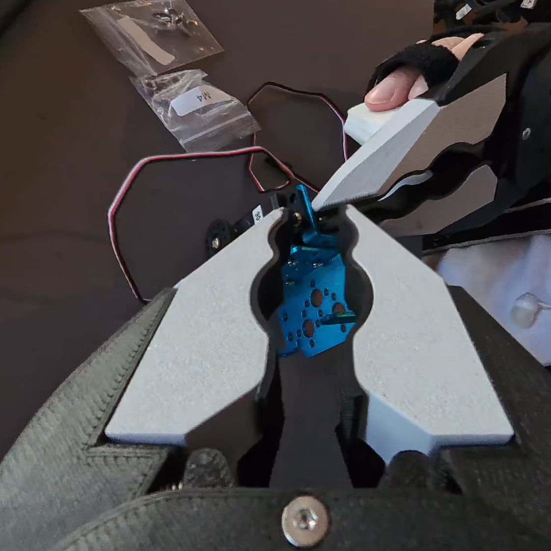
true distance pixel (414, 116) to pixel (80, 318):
15.3cm
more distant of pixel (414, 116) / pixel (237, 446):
pixel (414, 116)
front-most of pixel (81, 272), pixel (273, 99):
pixel (81, 272)
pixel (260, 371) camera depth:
7.7cm
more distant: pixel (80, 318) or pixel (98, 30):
pixel (98, 30)
